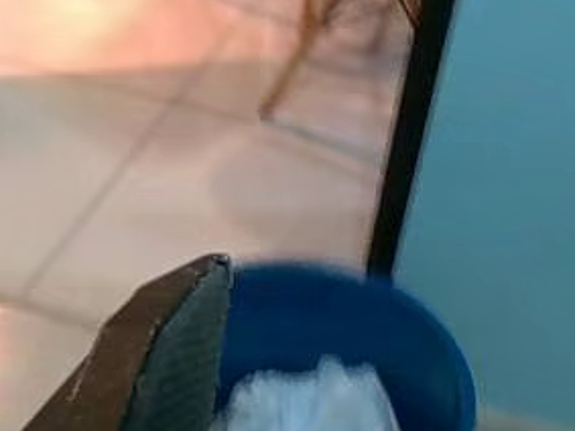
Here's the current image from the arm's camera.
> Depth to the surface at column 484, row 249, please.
80.1 centimetres
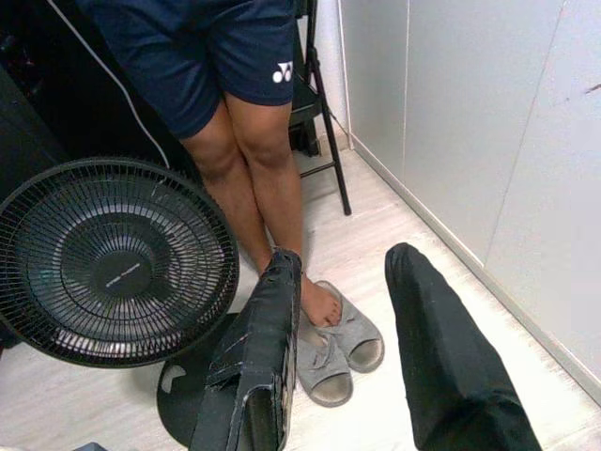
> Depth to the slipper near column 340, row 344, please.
86.8 centimetres
